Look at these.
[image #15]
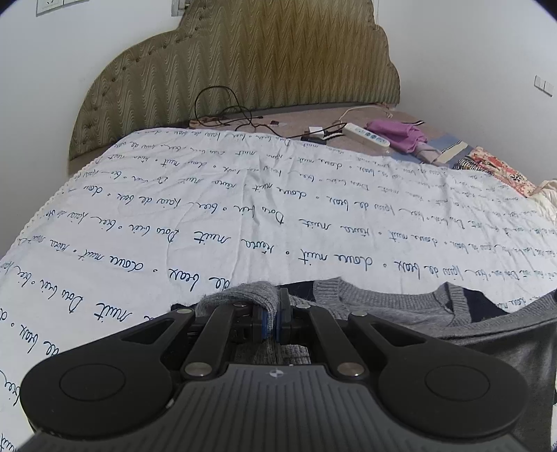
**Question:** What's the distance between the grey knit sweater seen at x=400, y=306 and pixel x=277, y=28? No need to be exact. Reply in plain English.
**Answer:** ~0.99m

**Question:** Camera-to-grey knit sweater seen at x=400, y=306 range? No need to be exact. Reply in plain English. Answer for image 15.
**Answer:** Roughly 0.26m from the viewpoint.

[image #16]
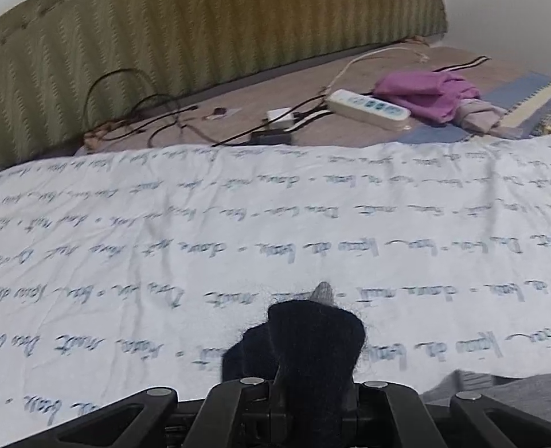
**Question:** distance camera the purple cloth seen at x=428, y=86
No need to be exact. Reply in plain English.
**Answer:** Roughly 0.85m.

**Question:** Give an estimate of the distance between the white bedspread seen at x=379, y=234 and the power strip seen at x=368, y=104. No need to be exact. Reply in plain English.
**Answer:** My estimate is 0.49m.

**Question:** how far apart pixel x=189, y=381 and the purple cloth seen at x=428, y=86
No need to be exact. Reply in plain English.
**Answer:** Estimated: 0.79m.

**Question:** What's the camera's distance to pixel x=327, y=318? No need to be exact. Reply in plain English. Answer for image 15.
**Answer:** Around 0.09m.

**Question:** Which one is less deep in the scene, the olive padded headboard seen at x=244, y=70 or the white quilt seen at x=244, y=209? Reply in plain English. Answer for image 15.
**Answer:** That would be the white quilt.

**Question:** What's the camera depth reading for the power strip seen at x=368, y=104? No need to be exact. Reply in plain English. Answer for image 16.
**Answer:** Looks like 0.83m.

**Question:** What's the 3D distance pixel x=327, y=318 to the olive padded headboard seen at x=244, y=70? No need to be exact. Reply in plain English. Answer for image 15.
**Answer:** Somewhere around 0.93m.

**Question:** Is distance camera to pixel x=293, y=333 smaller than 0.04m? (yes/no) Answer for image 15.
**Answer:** No

